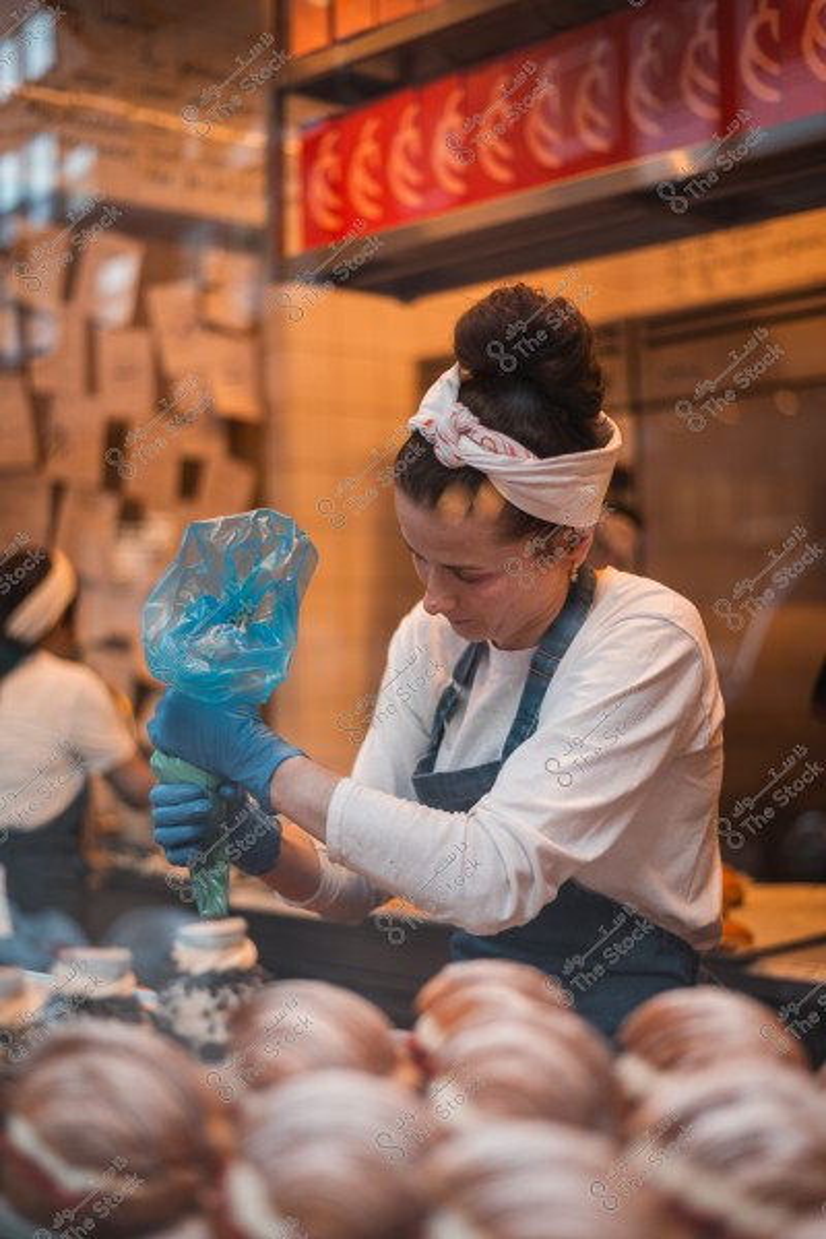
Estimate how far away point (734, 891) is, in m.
2.93
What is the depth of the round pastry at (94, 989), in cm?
166.5
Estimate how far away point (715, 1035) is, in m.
1.08
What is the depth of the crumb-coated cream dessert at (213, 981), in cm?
170.3
